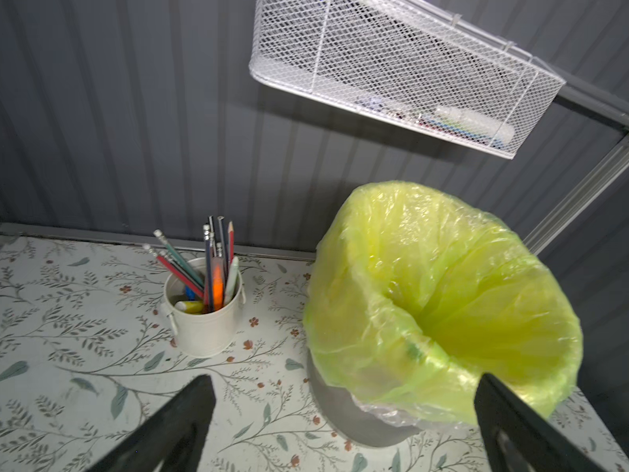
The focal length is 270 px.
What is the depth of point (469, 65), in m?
0.387
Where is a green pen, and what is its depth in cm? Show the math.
Location: (157, 233)
Edges: (154, 230), (203, 286)
Apparent span = sqrt((203 - 154)^2 + (286 - 230)^2) = 74 px
Physical span ≈ 10.0 cm
Depth = focal length * physical span / apparent span = 270 * 10.0 / 74 = 36.5 cm
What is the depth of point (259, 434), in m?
0.365
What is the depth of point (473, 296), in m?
0.371
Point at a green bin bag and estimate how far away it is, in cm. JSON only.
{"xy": [434, 304], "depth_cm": 41.3}
